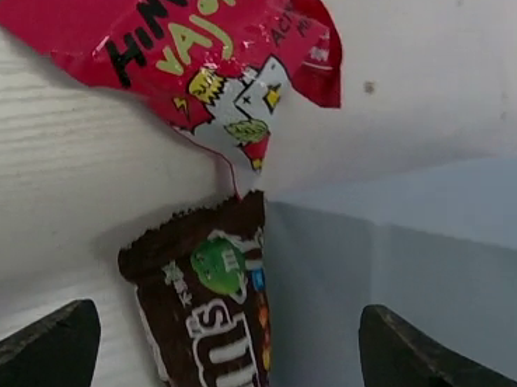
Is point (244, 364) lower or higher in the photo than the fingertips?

Lower.

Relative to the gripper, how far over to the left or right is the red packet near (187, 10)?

Left: 1.1 cm.

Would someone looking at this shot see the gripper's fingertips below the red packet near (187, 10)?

Yes.

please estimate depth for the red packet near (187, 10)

15.0 cm.

